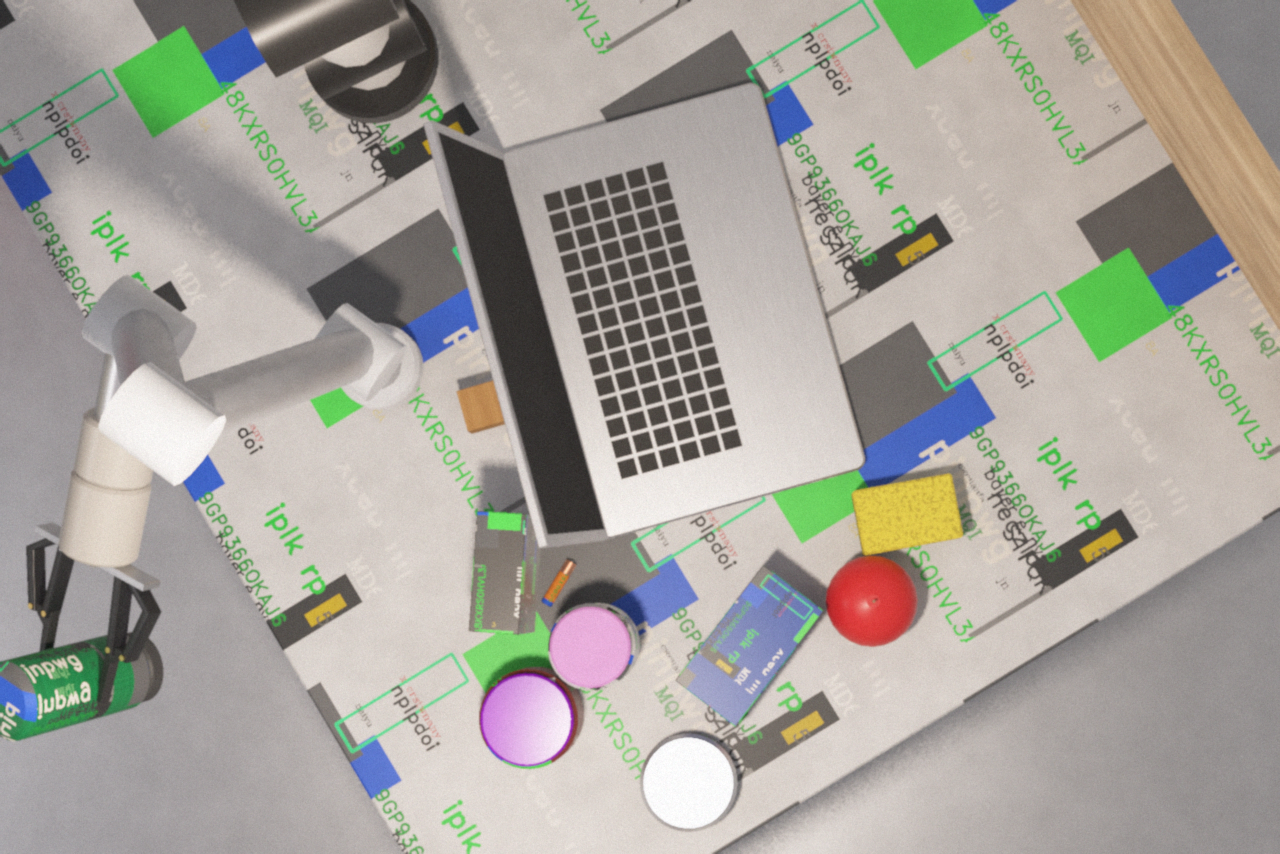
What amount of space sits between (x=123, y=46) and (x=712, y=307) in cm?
58.4

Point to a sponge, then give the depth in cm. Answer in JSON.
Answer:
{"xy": [907, 514], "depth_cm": 230.4}

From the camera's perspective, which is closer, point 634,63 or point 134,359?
point 134,359

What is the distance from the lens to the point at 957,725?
3.16m

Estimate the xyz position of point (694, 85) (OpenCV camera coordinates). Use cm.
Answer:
(4.9, -30.6, 237.5)

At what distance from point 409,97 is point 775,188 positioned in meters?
0.33

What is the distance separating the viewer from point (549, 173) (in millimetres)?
2363

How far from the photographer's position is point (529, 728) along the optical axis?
2.24 meters

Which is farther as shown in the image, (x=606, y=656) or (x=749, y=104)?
(x=749, y=104)

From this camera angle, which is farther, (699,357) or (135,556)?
(699,357)

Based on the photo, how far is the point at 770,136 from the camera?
235.7cm

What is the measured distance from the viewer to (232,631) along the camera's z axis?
319.9 cm

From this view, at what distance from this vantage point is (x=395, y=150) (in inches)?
93.79

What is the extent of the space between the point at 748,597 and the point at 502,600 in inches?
8.81

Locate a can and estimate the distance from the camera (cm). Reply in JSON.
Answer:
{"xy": [688, 782], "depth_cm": 230.0}

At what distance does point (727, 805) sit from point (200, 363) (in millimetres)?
612

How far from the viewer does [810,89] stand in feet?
7.78

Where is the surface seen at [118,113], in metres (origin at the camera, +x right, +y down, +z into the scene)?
(-0.471, -0.283, 2.395)

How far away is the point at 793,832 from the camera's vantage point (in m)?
3.16
